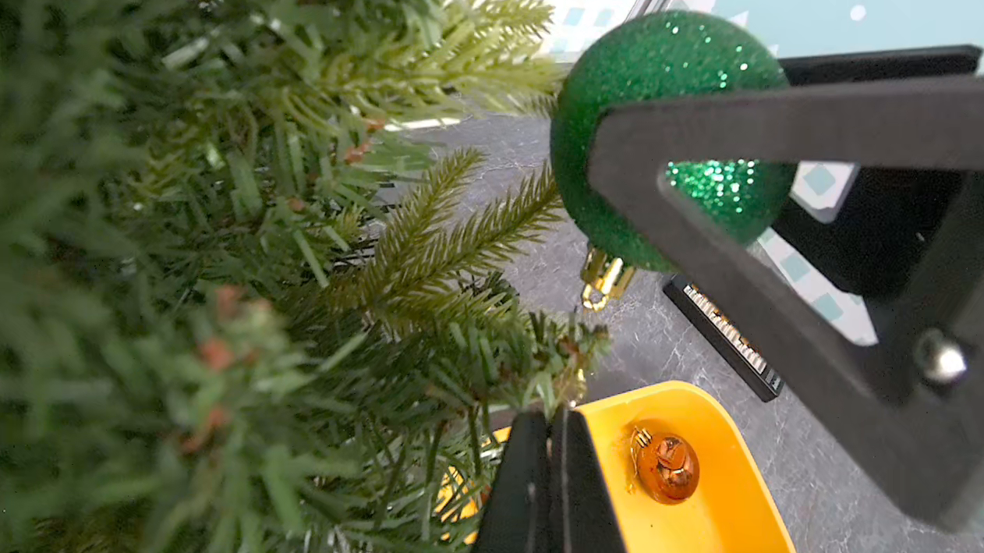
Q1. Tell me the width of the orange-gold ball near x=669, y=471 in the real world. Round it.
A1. Approximately 2 inches.

